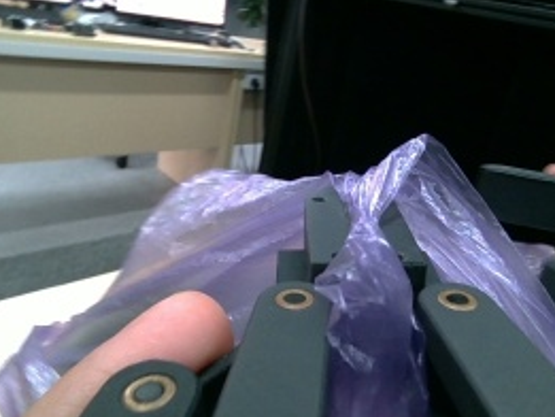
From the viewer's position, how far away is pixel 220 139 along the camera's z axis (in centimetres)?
207.1

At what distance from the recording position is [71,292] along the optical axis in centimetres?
51.4

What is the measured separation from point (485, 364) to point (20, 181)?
2.380 meters

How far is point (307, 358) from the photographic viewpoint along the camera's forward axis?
0.202ft

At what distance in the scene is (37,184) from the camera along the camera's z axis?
2.143 m

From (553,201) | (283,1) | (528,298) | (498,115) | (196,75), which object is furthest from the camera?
(196,75)

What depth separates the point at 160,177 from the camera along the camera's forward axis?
2446 mm

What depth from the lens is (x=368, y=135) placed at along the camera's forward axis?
57.61 inches

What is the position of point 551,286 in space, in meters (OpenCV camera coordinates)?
(0.064, 0.018, 0.103)

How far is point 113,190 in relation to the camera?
87.56 inches

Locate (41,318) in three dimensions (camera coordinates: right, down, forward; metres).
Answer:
(-0.233, 0.108, 0.473)

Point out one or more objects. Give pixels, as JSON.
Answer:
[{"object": "bag", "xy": [220, 232]}]

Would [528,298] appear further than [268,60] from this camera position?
No

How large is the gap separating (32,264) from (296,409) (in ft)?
5.832

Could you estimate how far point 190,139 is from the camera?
196.9 cm

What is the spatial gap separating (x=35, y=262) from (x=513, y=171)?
1.728 meters

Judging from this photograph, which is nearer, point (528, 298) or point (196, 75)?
point (528, 298)

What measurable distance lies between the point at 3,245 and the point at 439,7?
1613 millimetres
